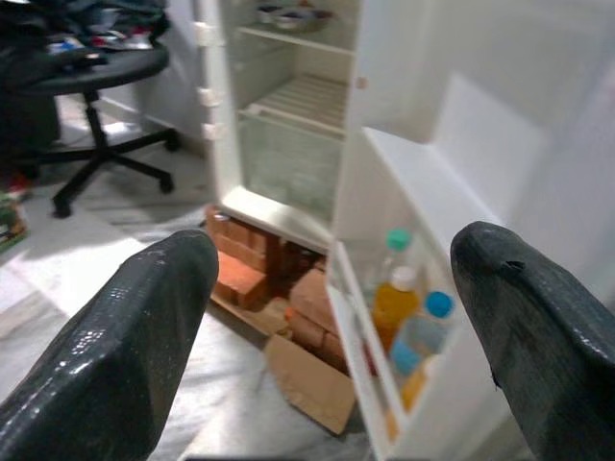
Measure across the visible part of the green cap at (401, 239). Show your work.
Physical span ≈ 3.3 cm
Edge pixels: (386, 239), (410, 239)
Span in pixels = 410 - 386 = 24 px
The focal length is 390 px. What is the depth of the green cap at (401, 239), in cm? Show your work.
Depth = focal length × physical span / span in pixels = 390 × 3.3 / 24 = 53.6 cm
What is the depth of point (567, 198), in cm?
22.0
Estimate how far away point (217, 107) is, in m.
0.821
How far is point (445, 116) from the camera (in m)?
0.451
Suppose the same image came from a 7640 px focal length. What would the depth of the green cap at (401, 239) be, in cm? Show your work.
Depth = focal length × physical span / span in pixels = 7640 × 3.3 / 24 = 1050.5 cm
